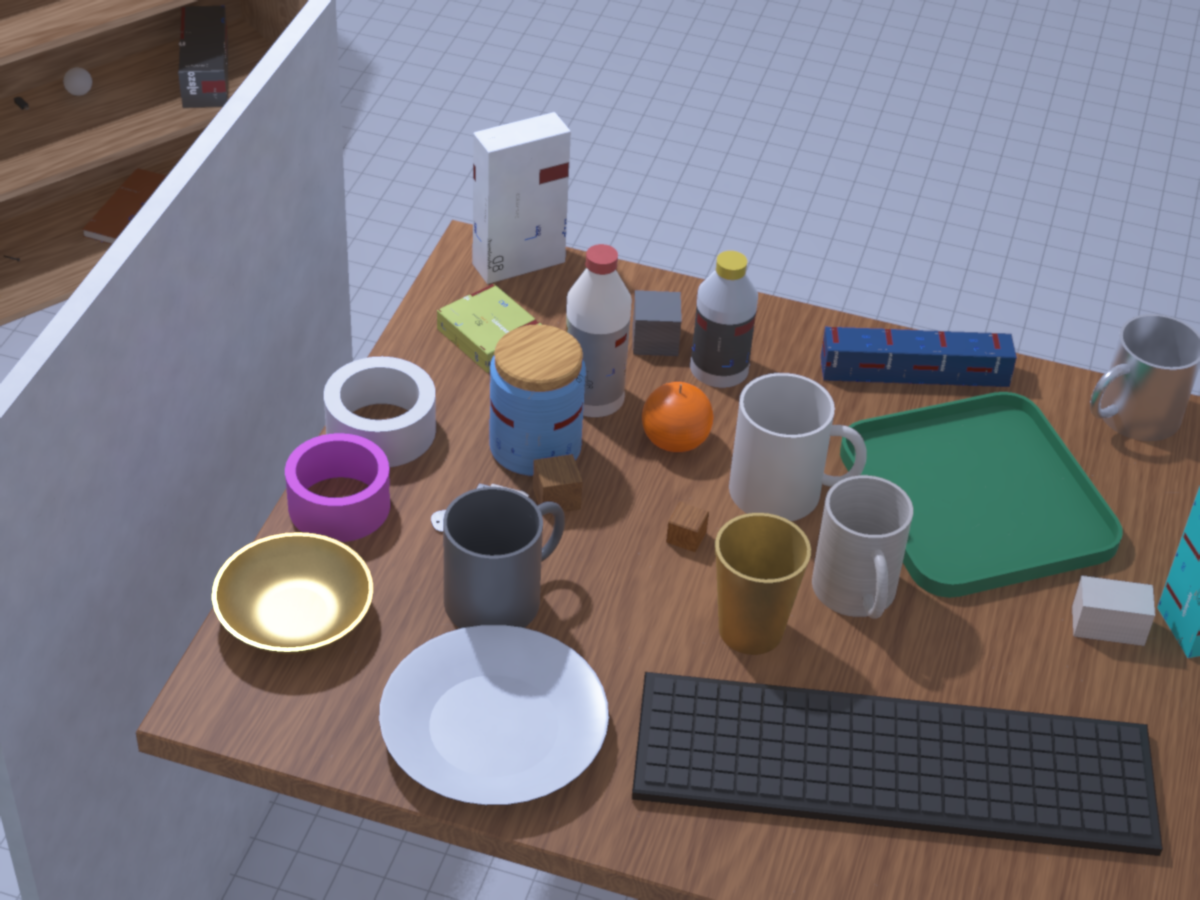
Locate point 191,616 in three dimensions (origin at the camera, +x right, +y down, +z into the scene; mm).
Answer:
(-427, 174, 2158)

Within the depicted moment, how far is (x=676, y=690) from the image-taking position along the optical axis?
1769 mm

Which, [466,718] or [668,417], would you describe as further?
[668,417]

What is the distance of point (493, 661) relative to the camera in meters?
1.793

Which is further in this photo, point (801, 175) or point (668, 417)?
point (801, 175)

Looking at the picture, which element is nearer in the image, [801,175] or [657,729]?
[657,729]

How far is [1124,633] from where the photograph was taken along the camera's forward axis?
1.847 meters

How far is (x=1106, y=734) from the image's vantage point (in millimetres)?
1756

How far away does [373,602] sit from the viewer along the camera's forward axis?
1848 millimetres

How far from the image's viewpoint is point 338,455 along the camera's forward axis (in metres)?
1.940

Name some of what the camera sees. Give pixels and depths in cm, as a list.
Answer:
- bottle (724, 323): 202.0 cm
- tray (987, 494): 198.0 cm

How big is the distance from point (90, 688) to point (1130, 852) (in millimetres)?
957

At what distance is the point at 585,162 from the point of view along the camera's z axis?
357.5cm

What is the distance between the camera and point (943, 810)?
5.559 ft

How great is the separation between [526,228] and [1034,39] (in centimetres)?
206.7

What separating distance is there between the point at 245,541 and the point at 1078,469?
895 millimetres

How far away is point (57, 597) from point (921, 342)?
875 millimetres

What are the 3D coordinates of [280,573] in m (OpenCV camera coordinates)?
(-0.287, 0.111, 1.857)
